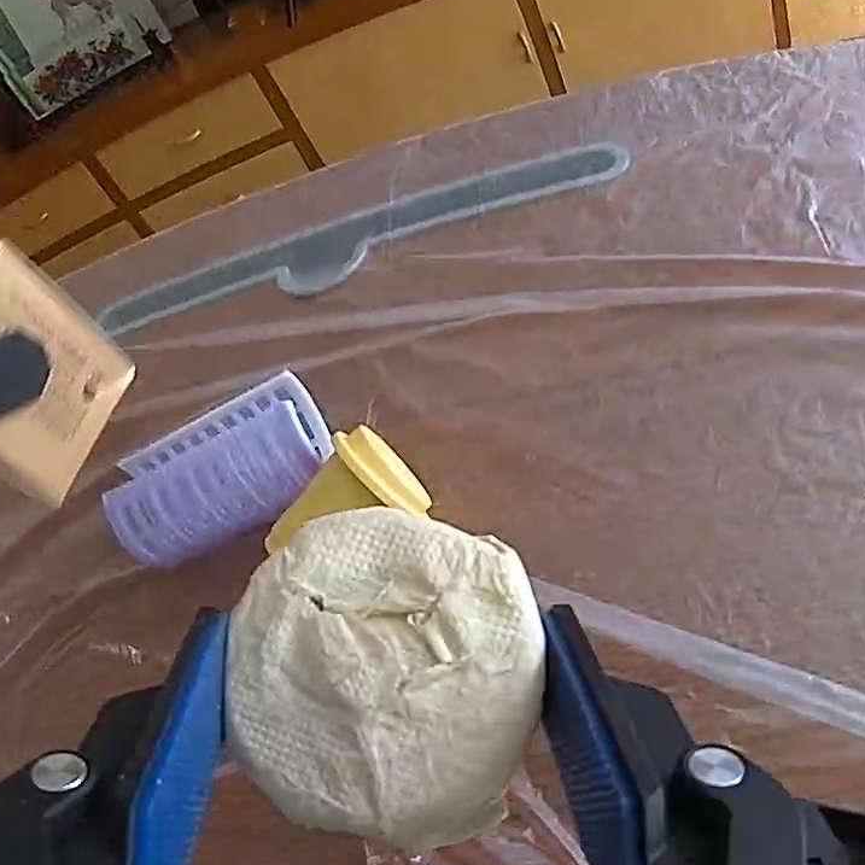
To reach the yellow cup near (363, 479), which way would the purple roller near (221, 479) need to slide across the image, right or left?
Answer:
Right
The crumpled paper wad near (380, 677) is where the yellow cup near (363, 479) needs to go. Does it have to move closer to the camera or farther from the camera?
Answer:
Closer
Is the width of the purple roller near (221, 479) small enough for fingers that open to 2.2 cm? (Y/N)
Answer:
N
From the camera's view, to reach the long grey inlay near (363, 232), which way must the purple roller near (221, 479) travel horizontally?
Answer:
Right
